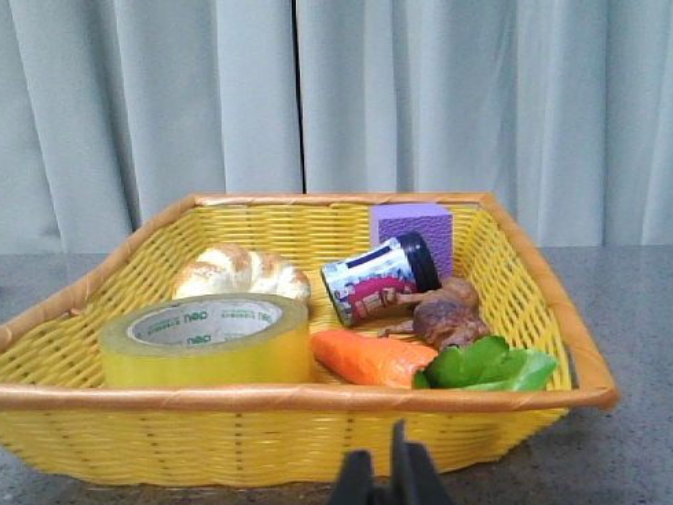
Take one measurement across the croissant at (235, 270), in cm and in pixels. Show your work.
Real span ≈ 9.1 cm
Opposite edges: (181, 269), (305, 272)
Apparent span = √((305 - 181)² + (272 - 269)²) = 124 px
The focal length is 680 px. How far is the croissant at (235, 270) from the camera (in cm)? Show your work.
Depth = focal length · real span / apparent span = 680 · 9.1 / 124 = 49.9 cm
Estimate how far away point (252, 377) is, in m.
0.33
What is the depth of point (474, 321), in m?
0.43
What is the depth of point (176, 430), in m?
0.28
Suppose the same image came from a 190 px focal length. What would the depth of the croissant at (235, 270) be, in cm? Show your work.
Depth = focal length · real span / apparent span = 190 · 9.1 / 124 = 13.9 cm
